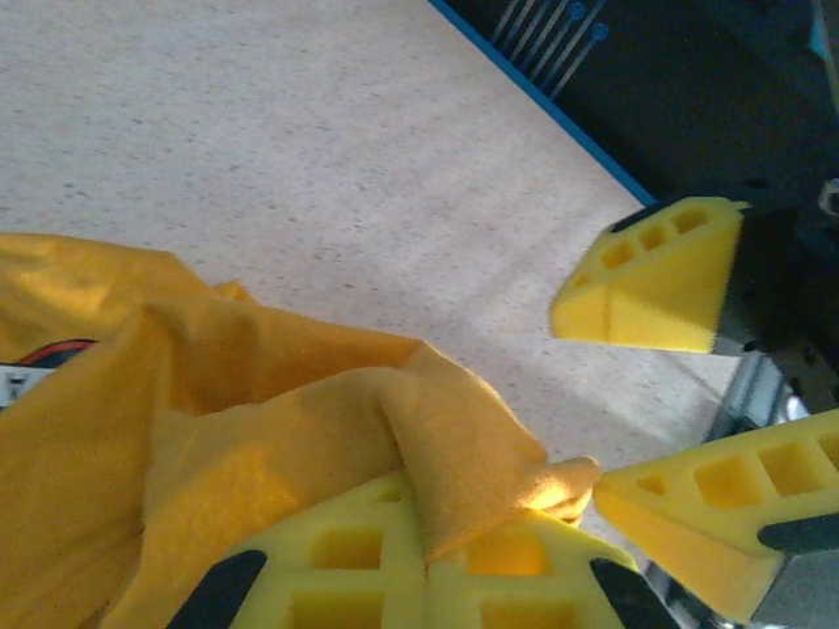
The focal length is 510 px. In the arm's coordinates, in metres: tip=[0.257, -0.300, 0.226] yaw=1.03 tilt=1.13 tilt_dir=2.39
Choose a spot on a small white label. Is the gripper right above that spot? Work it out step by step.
Small white label: pixel (19, 380)
Where the gripper would land: (426, 501)
Offset right in the image ≈ -0.118 m
Offset up in the image ≈ 0.068 m
Image right, in the arm's axes = (cos(yaw), sin(yaw)) = (cos(1.03), sin(1.03)) = (0.515, 0.857)
Image up, in the arm's axes = (-sin(yaw), cos(yaw)) = (-0.857, 0.515)
Move = offset right × image right + offset up × image up = -0.118 × (0.515, 0.857) + 0.068 × (-0.857, 0.515) = (-0.119, -0.066) m
Target = tip + move = (0.257, -0.300) + (-0.119, -0.066) = (0.138, -0.366) m
Length of the move = √((-0.119)² + (-0.066)²) = 0.136 m
Lined up (within 0.02 m)? 0.136 ≥ 0.02, so no
